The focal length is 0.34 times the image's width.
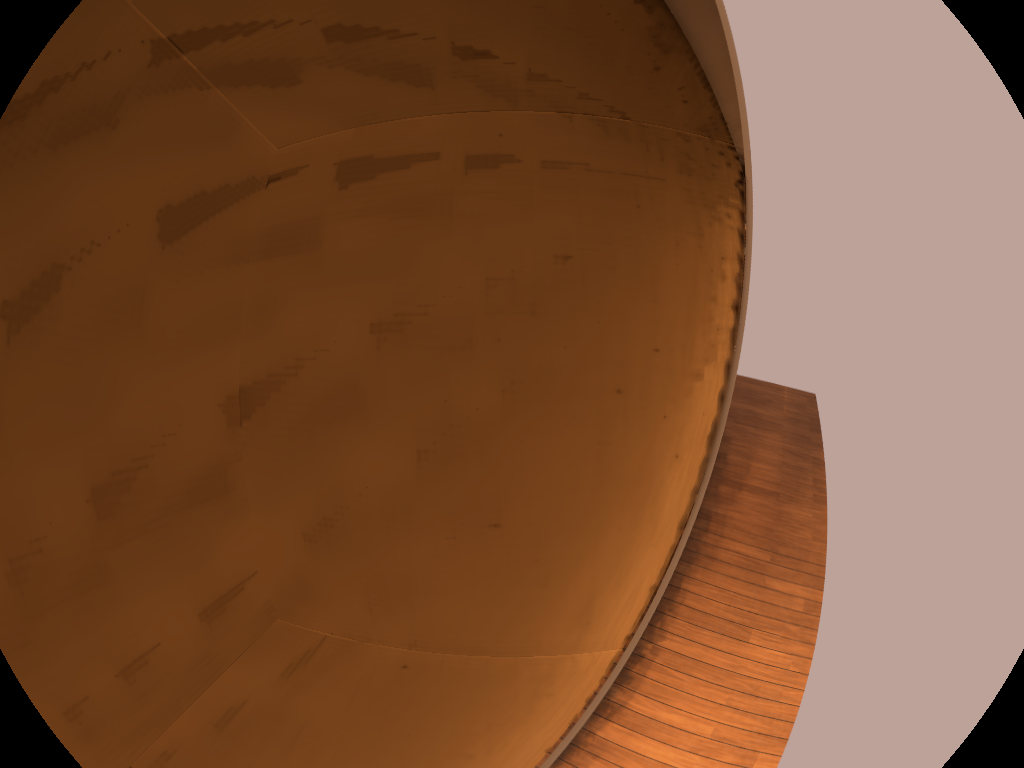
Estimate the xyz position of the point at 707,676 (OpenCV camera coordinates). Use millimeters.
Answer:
(1424, 2131, 1600)

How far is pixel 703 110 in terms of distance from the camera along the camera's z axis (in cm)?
41.1

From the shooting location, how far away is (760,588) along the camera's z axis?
6.837ft

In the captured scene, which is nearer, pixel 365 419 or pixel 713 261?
pixel 365 419

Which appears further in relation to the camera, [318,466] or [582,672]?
[582,672]

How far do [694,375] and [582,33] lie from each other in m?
0.588

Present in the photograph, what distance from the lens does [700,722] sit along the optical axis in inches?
51.14

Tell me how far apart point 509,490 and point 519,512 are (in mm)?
21

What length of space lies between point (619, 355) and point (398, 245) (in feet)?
0.586

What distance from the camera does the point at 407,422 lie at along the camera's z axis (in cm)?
10.0

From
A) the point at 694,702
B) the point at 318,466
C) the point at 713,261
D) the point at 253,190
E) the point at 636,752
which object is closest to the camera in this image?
the point at 253,190

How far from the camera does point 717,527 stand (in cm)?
277.5

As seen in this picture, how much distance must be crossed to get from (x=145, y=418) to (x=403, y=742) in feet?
0.790

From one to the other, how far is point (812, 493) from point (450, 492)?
4449 mm

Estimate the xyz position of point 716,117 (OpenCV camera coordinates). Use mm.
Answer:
(497, -648, 564)

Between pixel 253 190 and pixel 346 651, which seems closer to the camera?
pixel 253 190

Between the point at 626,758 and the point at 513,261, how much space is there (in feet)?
9.234

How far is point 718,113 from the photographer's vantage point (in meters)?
0.603

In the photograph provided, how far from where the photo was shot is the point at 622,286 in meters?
0.209

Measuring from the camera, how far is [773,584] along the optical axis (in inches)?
81.34

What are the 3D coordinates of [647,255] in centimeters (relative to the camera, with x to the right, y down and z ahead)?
(10.4, -9.9, 24.0)

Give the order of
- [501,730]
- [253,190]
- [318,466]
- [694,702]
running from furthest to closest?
[694,702]
[501,730]
[318,466]
[253,190]

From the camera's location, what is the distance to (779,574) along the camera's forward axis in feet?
6.966
